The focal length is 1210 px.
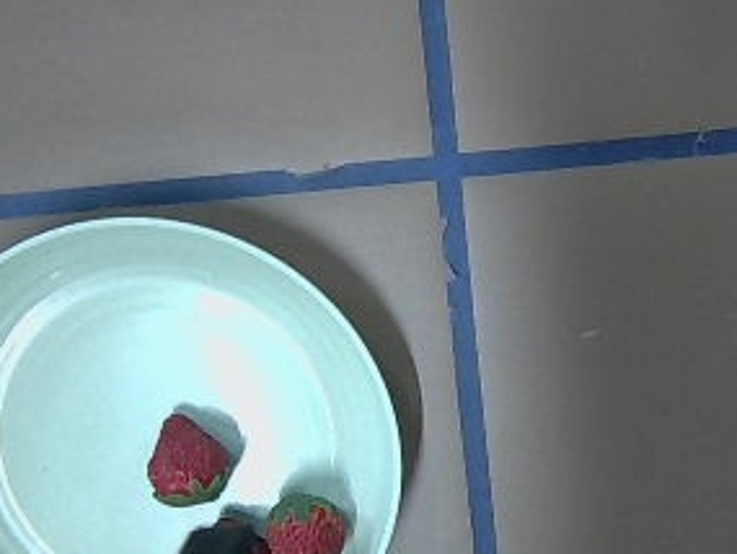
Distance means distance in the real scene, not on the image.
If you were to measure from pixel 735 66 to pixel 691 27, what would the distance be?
0.90 inches

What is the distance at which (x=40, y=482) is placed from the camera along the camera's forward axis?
518 mm

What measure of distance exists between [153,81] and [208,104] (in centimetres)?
2.2

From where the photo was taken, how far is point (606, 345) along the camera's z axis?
0.483m

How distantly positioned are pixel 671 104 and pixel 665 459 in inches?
5.75

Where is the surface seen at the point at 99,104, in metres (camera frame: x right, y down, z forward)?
(-0.103, -0.067, 0.488)

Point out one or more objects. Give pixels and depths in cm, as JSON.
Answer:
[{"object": "plate", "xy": [42, 420], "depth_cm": 51.2}]

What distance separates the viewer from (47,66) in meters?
0.487

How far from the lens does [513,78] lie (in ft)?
1.525

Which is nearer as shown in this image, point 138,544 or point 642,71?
point 642,71

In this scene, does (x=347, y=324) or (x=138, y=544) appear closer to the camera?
(x=347, y=324)

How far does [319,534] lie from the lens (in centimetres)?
47.7

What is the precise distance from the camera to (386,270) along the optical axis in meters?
0.488

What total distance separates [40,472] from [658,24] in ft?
1.007

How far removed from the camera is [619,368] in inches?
19.06

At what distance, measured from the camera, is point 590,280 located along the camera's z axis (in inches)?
18.82

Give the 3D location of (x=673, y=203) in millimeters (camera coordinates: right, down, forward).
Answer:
(120, -29, 467)
